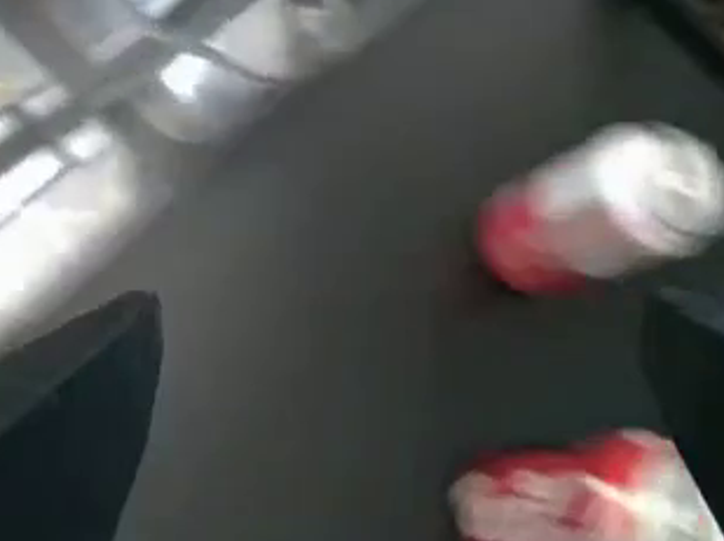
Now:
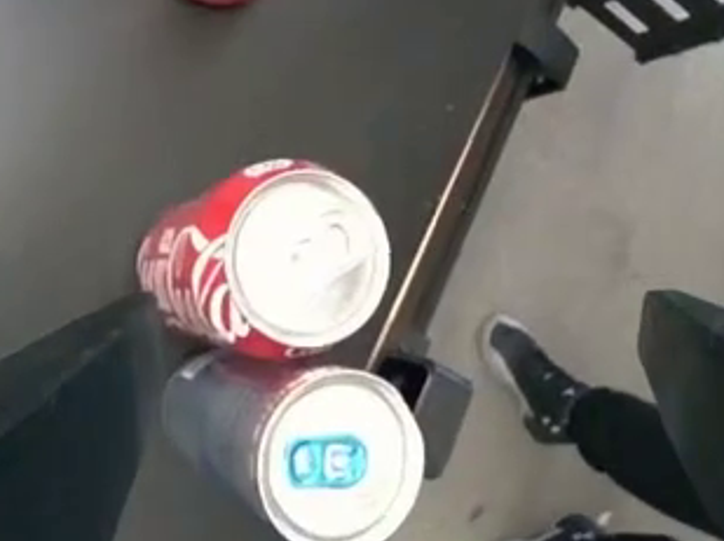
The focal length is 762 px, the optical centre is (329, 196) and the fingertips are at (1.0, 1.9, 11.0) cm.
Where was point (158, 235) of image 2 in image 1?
[503, 475]
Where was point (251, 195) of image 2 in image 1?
[649, 462]
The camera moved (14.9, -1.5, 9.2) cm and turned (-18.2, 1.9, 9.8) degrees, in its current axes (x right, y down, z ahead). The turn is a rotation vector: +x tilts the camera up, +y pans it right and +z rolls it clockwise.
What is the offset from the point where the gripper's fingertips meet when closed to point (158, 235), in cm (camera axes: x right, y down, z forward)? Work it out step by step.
Same point in image 1: (503, 475)
Lens distortion: small
With the camera's turn undone = (503, 475) rotated by (18.2, -1.9, -9.8) degrees = (490, 193)
Disparity in x = 490 − 158 = 332 px
Pixels from centre = 490 − 329 = 161 px
Depth = (focal length × move right − pixels from centre × move ahead) ÷ disparity = (762 × 14.9 − 161 × 9.2) ÷ 332 = (11353.8 − 1481.2) ÷ 332 = 9872.6 ÷ 332 = 29.7 cm
Right of the camera = (x − centre x) × depth ÷ focal length = (158 − 329) × 29.7 ÷ 762 = -6.7 cm
Down from the camera = (y − centre y) × depth ÷ focal length = (235 − 196) × 29.7 ÷ 762 = 1.5 cm
From the fingertips = (right, down, depth) − fingertips = (-6.7, 1.5, 29.7) − (1.0, 1.9, 11.0) = (-7.7, -0.4, 18.7) cm
Between the fingers? no
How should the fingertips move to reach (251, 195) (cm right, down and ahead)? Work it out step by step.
Same point in image 1: (649, 462)
Lens distortion: small
With the camera's turn undone = (649, 462) rotated by (18.2, -1.9, -9.8) degrees = (624, 157)
Disparity in x = 624 − 251 = 373 px
Pixels from centre = 624 − 329 = 295 px
Depth = (focal length × move right − pixels from centre × move ahead) ÷ disparity = (762 × 14.9 − 295 × 9.2) ÷ 373 = (11353.8 − 2714) ÷ 373 = 8639.8 ÷ 373 = 23.2 cm
Right of the camera = (x − centre x) × depth ÷ focal length = (251 − 329) × 23.2 ÷ 762 = -2.4 cm
Down from the camera = (y − centre y) × depth ÷ focal length = (195 − 196) × 23.2 ÷ 762 = 0.0 cm
From the fingertips = (right, down, depth) − fingertips = (-2.4, 0.0, 23.2) − (1.0, 1.9, 11.0) = (-3.4, -1.9, 12.2) cm
Between the fingers? no
